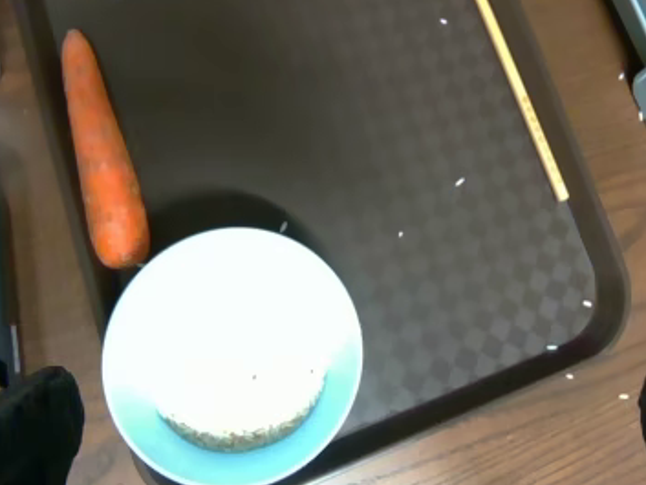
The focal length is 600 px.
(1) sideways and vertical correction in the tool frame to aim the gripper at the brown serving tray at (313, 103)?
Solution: It's 31 mm left and 42 mm down in the gripper's frame.
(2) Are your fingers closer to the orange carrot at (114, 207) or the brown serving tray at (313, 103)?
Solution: My pick is the orange carrot.
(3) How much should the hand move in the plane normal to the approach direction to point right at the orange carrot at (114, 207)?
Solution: The in-plane displacement from the gripper axis to the orange carrot at (114, 207) amounts to 127 mm left and 70 mm down.
